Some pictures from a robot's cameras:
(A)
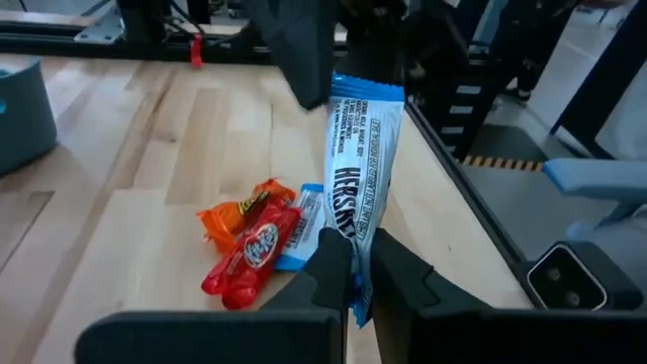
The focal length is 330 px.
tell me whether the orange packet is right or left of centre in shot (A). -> left
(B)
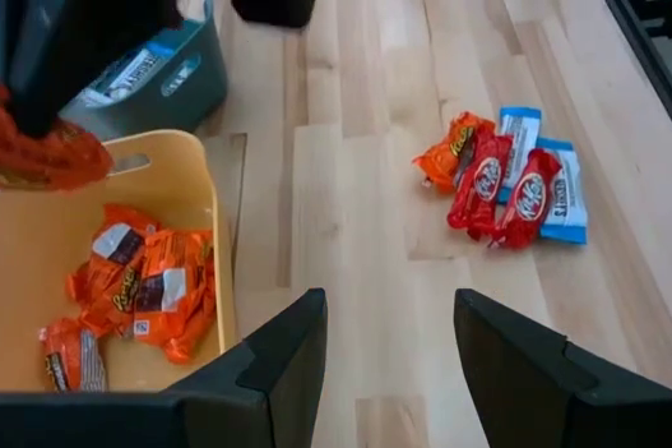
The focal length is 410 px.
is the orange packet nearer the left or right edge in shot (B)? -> left
